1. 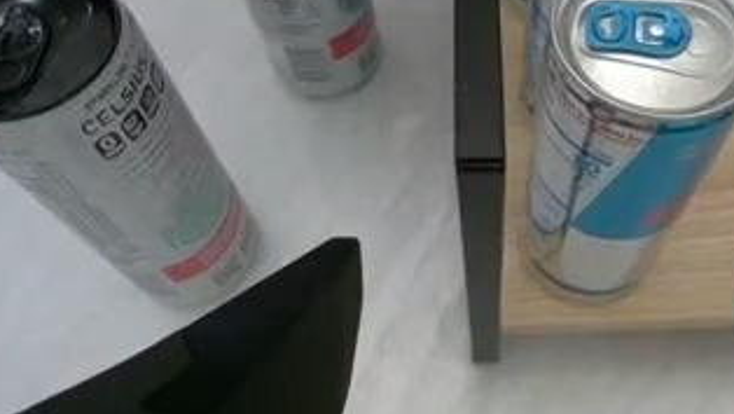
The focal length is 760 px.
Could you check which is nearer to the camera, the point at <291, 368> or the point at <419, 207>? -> The point at <291, 368>.
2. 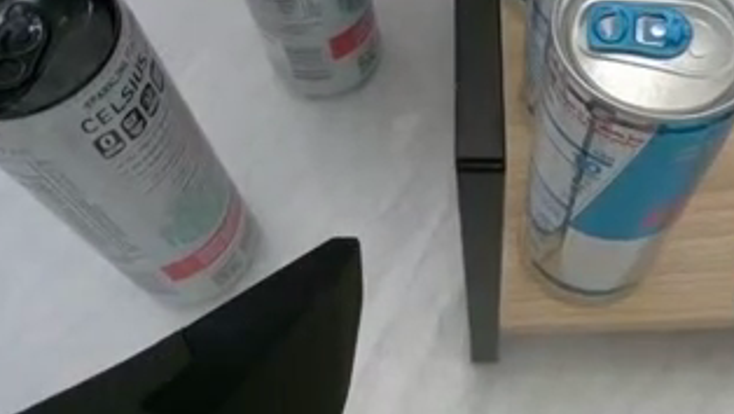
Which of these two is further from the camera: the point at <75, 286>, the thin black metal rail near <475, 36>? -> The point at <75, 286>.
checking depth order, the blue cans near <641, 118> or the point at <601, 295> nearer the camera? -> The blue cans near <641, 118>.
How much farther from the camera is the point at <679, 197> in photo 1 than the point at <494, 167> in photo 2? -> 3.8 cm.
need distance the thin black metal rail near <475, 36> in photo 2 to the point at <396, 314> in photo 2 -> ~18.5 cm.
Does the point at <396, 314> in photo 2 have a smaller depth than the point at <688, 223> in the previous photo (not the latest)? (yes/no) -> No.
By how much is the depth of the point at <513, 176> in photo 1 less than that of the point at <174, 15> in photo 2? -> 12.1 cm.
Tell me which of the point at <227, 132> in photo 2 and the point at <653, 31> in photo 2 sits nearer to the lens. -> The point at <653, 31> in photo 2.
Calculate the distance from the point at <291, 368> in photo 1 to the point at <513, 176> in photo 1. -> ~23.3 cm.
